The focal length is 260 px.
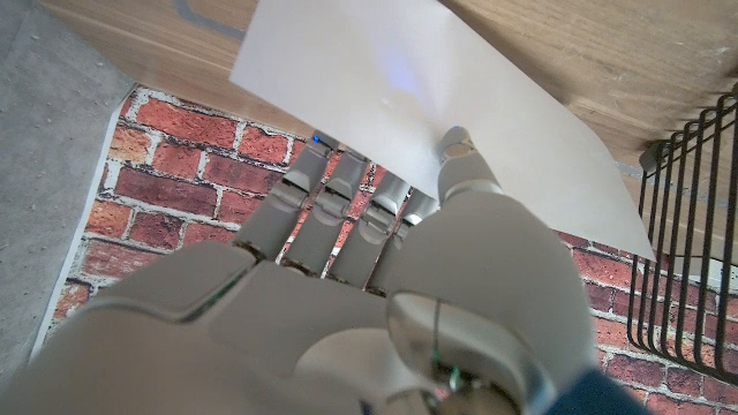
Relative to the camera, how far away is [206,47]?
0.328 metres

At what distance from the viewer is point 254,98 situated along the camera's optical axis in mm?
426

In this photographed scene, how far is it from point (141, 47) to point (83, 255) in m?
0.359

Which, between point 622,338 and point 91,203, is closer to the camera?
point 91,203

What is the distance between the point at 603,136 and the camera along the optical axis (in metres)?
0.298

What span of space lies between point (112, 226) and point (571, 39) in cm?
71.2

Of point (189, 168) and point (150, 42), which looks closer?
point (150, 42)

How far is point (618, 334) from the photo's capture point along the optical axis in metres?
0.634

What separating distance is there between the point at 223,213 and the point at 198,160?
0.109m

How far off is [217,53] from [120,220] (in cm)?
37.1

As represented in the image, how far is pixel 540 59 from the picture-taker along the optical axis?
22.4 cm

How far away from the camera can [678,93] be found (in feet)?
0.732

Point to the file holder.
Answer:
(692, 231)

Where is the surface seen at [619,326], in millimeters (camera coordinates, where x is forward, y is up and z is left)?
(636, -251, -608)

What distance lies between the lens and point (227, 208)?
0.519m

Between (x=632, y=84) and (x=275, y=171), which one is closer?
(x=632, y=84)

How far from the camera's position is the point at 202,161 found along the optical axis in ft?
1.694

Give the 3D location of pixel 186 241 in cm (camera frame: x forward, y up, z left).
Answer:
(49.8, -4.5, 36.1)
